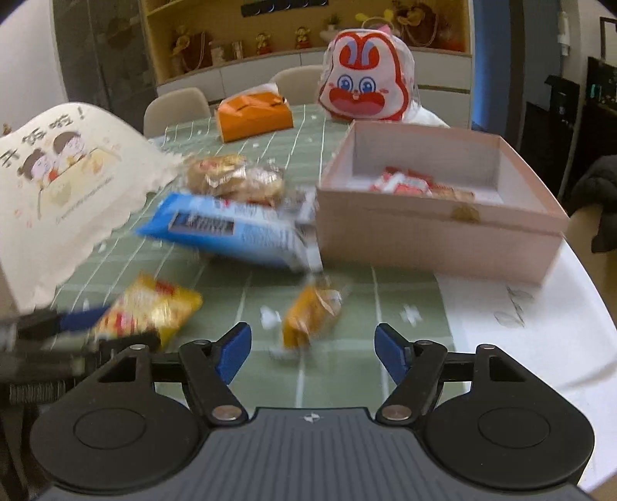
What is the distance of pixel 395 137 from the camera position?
0.327 metres

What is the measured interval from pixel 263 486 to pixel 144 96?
6.277 feet

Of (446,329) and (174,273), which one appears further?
(174,273)

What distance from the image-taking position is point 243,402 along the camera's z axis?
153mm

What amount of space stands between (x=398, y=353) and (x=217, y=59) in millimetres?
1671

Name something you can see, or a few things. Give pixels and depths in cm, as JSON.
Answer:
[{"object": "small orange wrapped cake", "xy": [311, 314], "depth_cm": 17.2}, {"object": "blue snack pack", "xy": [228, 231], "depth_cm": 20.8}, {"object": "pink open box", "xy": [440, 227], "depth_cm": 18.8}]

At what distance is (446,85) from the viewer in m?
1.093

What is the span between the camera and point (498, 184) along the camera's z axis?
30.2cm

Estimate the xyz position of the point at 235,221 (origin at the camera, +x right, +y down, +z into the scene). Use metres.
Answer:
(-0.061, -0.032, 0.222)

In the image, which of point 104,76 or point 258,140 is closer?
point 258,140

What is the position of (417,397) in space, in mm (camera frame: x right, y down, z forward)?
(25, 33, 60)

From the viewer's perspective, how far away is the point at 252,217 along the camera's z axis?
0.234m

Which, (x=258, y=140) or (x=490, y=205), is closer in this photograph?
(x=490, y=205)

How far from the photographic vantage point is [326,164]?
390 millimetres

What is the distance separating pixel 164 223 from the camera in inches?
7.85

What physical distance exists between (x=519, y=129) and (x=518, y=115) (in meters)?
0.152

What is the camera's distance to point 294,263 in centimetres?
21.5

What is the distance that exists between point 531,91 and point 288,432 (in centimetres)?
312.8
